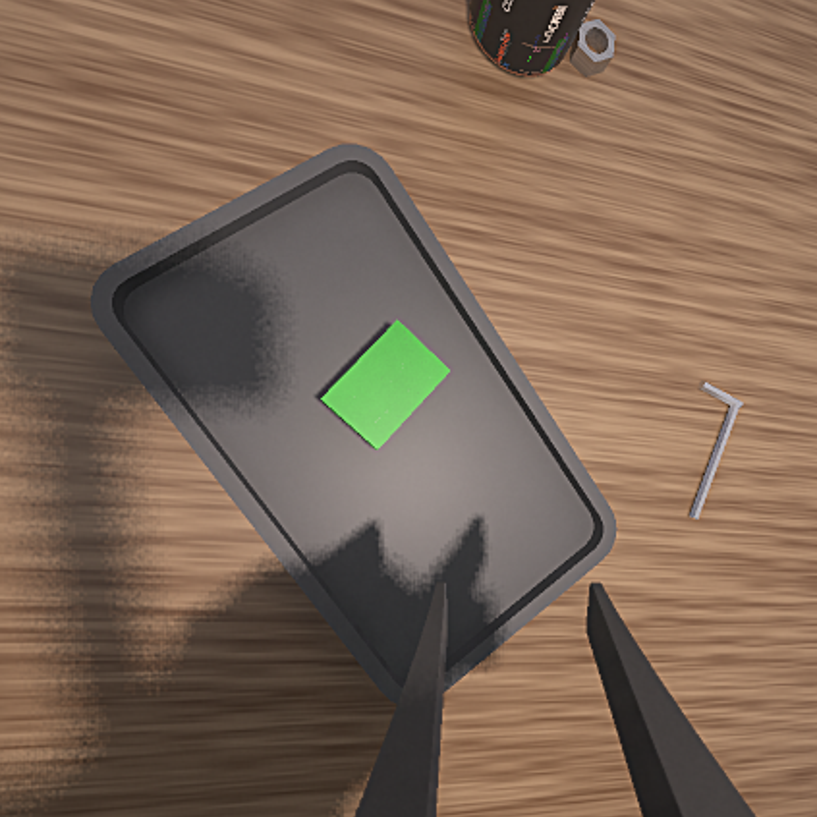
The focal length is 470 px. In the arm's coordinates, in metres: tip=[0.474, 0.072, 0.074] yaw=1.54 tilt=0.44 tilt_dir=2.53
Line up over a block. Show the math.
Block: pixel (385, 385)
Spot straight below the gripper: (447, 537)
Offset right in the image ≈ -0.031 m
Offset up in the image ≈ 0.069 m
Image right, in the arm's axes = (cos(yaw), sin(yaw)) = (cos(1.54), sin(1.54)) = (0.031, 1.000)
Image up, in the arm's axes = (-sin(yaw), cos(yaw)) = (-1.000, 0.031)
Move = offset right × image right + offset up × image up = -0.031 × (0.031, 1.000) + 0.069 × (-1.000, 0.031) = (-0.070, -0.029) m
Target = tip + move = (0.474, 0.072) + (-0.070, -0.029) = (0.404, 0.043) m
Distance to move = √((-0.070)² + (-0.029)²) = 0.076 m
Lined up before moving (within 0.02 m)? 0.076 ≥ 0.02, so no
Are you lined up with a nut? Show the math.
Nut: pixel (597, 41)
Spot straight below the gripper: (447, 537)
Offset right in the image ≈ 0.080 m
Offset up in the image ≈ 0.251 m
Image right, in the arm's axes = (cos(yaw), sin(yaw)) = (cos(1.54), sin(1.54)) = (0.031, 1.000)
Image up, in the arm's axes = (-sin(yaw), cos(yaw)) = (-1.000, 0.031)
Move = offset right × image right + offset up × image up = 0.080 × (0.031, 1.000) + 0.251 × (-1.000, 0.031) = (-0.249, 0.088) m
Target = tip + move = (0.474, 0.072) + (-0.249, 0.088) = (0.225, 0.160) m
Distance to move = √((-0.249)² + 0.088²) = 0.264 m
Lined up (within 0.02 m)? 0.264 ≥ 0.02, so no
